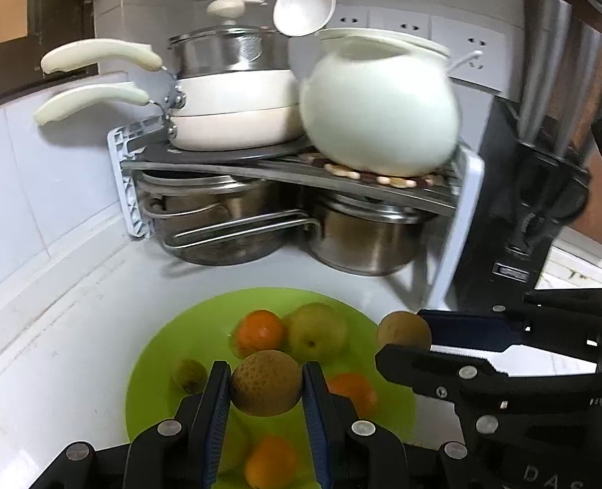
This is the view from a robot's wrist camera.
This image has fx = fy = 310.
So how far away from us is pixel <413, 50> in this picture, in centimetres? I'd say 20.0 centimetres.
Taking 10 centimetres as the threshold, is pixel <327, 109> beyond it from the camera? yes
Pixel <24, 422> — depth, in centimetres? 15.5 centimetres, roughly.
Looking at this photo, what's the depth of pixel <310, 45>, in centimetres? Somewhere near 39.7 centimetres.
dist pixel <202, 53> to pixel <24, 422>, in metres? Best guess: 0.402 metres.
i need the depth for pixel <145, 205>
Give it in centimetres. About 31.7 centimetres from the camera.
